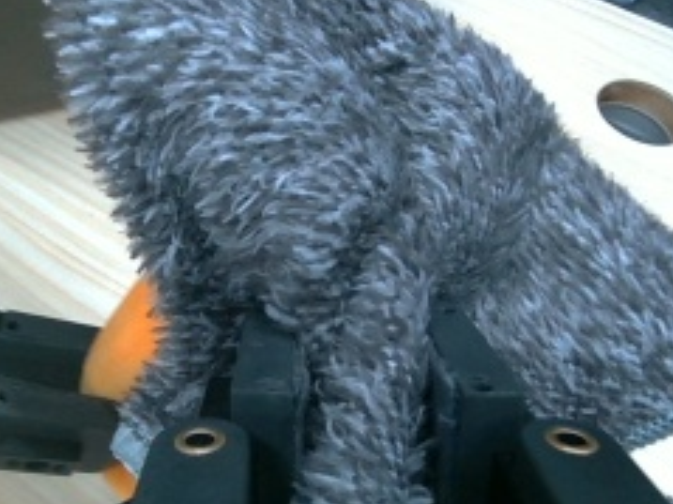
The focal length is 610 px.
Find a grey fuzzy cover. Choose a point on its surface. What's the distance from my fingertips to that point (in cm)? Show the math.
Where the fingertips would meet: at (346, 339), depth ≈ 11.2 cm
Grey fuzzy cover: at (378, 204), depth ≈ 8.9 cm
Forward = object depth - fingertip depth = 8.9 - 11.2 = -2.3 cm
Right of the fingertips ≈ 0.3 cm
Down from the fingertips ≈ -2.1 cm
Total distance = sqrt(forward^2 + right^2 + down^2) = sqrt((-2.3)^2 + 0.3^2 + (-2.1)^2) = 3.1 cm
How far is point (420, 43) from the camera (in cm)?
9.9
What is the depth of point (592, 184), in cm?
12.5
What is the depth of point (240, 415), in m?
0.076
